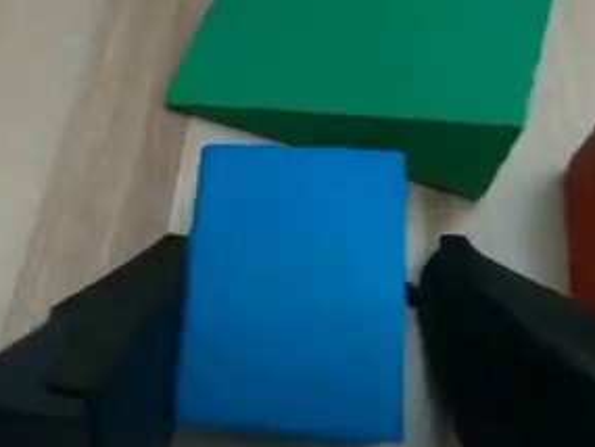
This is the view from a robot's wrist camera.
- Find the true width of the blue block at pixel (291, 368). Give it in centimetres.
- 2.7 centimetres
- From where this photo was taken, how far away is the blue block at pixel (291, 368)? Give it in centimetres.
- 8.3 centimetres
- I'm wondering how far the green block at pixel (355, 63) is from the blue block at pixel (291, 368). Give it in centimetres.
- 4.6 centimetres
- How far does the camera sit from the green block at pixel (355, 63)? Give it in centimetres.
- 10.4 centimetres
